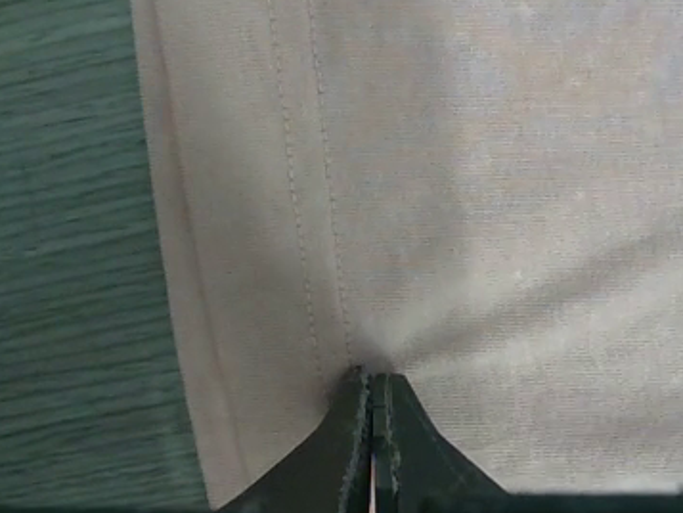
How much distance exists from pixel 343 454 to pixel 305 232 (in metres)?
0.056

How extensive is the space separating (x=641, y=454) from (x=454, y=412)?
0.042 meters

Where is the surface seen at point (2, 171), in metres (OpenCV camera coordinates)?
(-0.062, -0.015, 0.142)

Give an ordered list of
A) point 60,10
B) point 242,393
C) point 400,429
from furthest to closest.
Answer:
point 242,393 > point 60,10 > point 400,429

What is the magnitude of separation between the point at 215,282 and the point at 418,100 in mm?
51

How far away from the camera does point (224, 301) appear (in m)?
0.148

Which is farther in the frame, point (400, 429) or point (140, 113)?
point (140, 113)

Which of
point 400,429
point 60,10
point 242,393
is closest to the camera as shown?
point 400,429

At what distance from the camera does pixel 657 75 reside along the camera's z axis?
0.444 ft

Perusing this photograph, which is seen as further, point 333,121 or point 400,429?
point 333,121

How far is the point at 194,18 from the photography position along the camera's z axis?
13.3 centimetres

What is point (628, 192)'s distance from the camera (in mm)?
141

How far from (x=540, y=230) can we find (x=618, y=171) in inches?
0.72

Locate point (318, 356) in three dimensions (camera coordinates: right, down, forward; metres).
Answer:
(-0.004, 0.020, 0.151)

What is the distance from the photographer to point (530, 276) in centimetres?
14.5

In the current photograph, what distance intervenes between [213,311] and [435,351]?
45 mm

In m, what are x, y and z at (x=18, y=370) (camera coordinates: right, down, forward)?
(-0.064, 0.023, 0.153)

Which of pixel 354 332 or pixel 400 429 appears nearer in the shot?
pixel 400 429

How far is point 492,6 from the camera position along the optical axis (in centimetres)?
13.2

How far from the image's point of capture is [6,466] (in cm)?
15.9

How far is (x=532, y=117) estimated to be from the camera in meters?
0.138

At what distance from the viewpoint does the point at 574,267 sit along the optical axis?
145 millimetres
